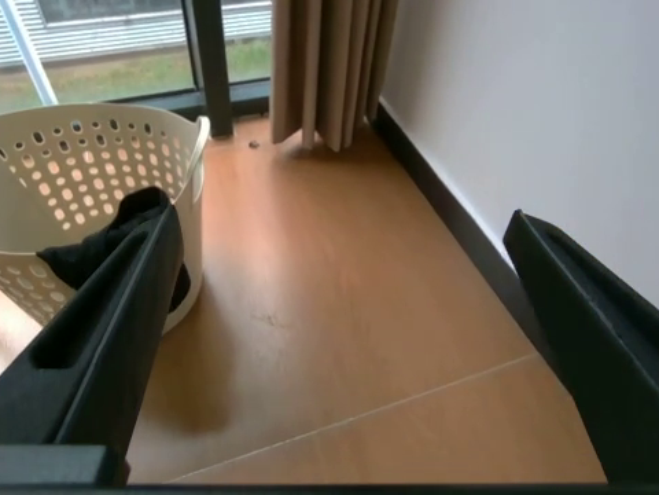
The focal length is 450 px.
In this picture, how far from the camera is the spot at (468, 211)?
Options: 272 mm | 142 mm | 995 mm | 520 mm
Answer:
995 mm
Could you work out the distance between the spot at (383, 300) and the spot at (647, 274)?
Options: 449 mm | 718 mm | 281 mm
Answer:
449 mm
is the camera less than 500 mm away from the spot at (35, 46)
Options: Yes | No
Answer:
No
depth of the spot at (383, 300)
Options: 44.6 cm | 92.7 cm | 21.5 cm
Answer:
92.7 cm
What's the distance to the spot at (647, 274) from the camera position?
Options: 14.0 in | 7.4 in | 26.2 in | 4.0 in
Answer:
26.2 in
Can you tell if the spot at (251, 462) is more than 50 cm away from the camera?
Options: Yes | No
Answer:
Yes
